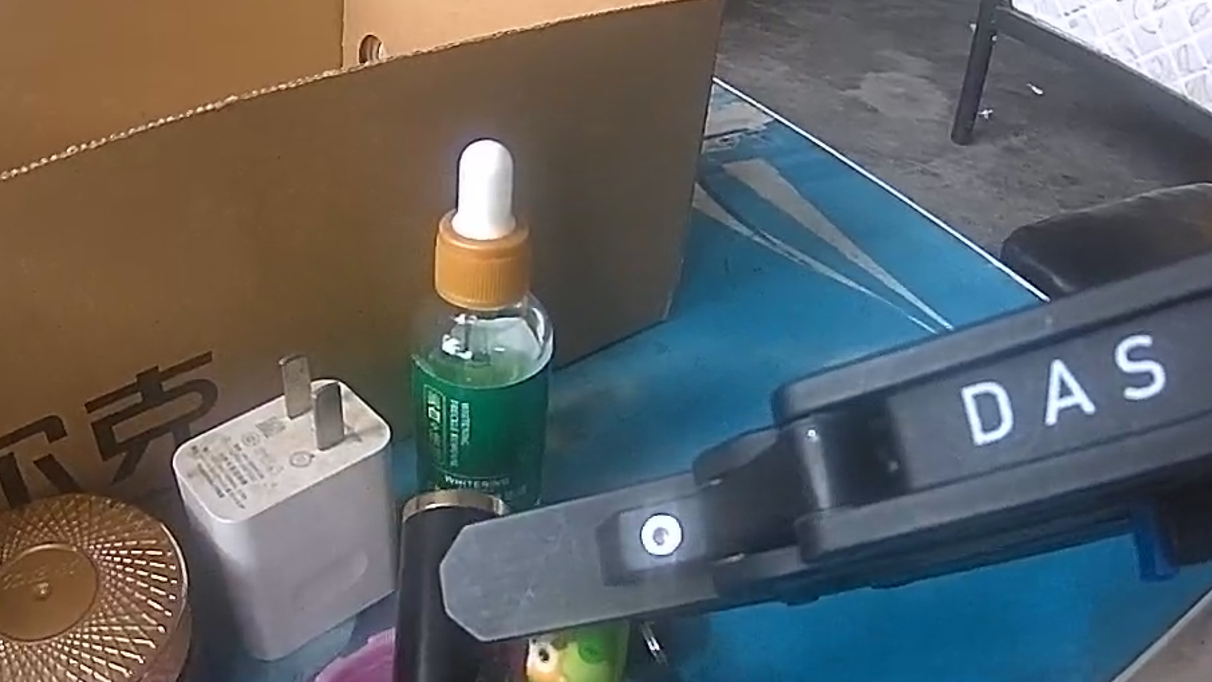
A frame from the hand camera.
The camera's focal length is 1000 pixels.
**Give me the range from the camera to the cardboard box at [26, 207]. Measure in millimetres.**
About 160 millimetres.

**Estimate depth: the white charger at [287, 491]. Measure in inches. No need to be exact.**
Maybe 8 inches.

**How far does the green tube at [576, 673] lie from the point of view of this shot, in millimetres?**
135 millimetres.

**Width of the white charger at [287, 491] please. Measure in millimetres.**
It measures about 42 millimetres.

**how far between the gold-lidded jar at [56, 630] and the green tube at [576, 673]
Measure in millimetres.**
101 millimetres

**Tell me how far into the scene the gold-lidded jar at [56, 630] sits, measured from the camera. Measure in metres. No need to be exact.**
Looks like 0.17 metres.

